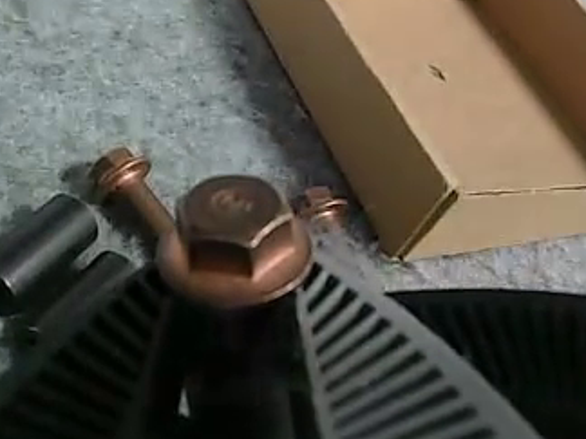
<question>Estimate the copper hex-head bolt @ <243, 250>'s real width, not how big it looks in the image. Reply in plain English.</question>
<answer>The copper hex-head bolt @ <243, 250> is approximately 1.8 cm in width.</answer>
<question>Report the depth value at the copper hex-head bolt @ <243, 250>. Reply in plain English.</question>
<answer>The distance from the camera to the copper hex-head bolt @ <243, 250> comes out to 10.1 cm.</answer>
